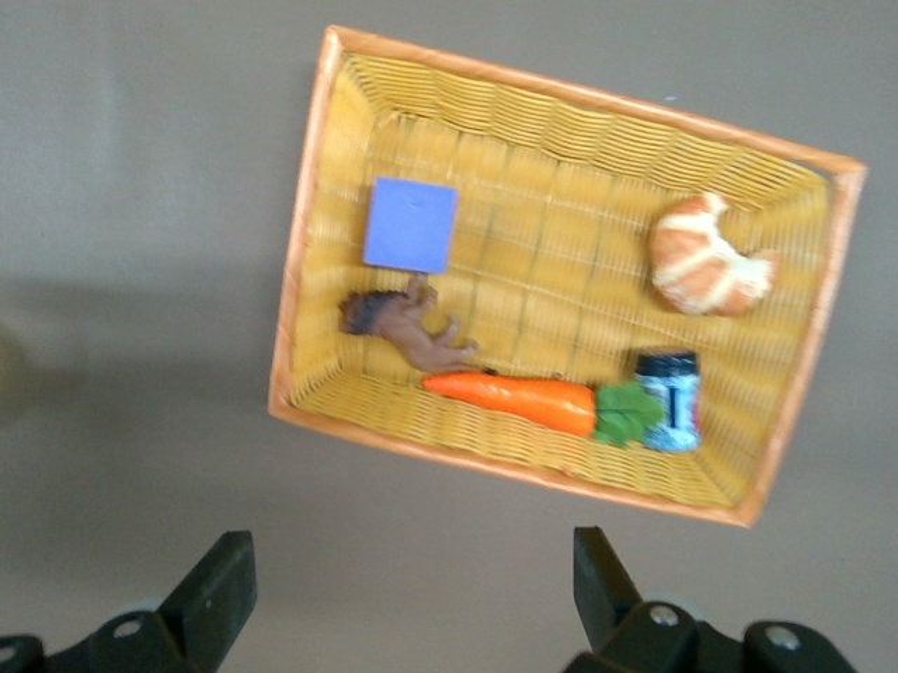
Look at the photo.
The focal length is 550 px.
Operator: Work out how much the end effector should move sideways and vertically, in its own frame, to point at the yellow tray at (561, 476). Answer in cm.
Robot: 9.8 cm to the right and 7.7 cm down.
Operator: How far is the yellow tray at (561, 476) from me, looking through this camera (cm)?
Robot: 42.2 cm.
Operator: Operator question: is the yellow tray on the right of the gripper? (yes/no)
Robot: yes
